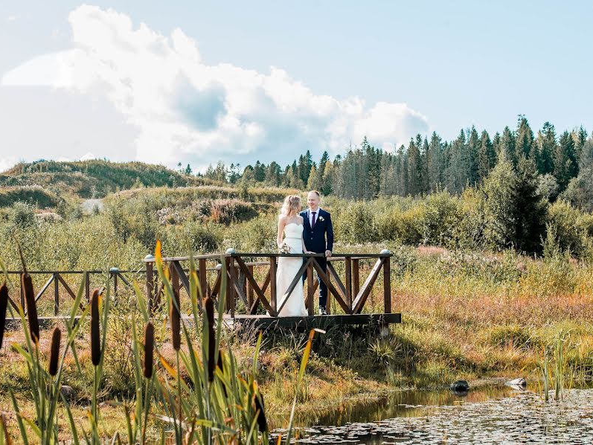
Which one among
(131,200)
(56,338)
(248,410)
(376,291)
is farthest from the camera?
(131,200)

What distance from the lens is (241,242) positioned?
77.3ft

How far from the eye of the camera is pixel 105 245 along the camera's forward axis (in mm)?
18841

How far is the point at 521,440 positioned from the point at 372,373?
3763mm

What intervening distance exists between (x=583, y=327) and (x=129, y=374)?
788 cm

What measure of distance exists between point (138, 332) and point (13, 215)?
16584 millimetres

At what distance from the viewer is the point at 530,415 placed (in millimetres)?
7181

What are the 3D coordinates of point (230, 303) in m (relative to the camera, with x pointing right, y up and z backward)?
(-0.93, -1.14, -9.98)

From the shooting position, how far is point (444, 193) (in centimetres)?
3400

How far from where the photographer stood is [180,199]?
3815cm

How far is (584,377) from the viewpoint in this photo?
9.88 meters

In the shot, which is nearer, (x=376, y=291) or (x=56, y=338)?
(x=56, y=338)

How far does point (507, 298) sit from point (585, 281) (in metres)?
3.15

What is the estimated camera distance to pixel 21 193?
147 feet

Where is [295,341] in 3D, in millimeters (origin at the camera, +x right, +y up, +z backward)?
(-19, -1501, -8984)

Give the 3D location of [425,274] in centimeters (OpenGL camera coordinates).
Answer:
(290, -118, -1592)

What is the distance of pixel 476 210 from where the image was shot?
97.2ft

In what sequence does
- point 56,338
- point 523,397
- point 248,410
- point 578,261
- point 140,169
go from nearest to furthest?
point 56,338
point 248,410
point 523,397
point 578,261
point 140,169

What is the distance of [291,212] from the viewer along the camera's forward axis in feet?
32.8

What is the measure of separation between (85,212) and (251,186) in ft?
47.8

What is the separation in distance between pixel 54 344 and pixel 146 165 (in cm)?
6769

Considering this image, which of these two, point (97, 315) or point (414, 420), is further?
point (414, 420)

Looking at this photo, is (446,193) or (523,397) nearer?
(523,397)
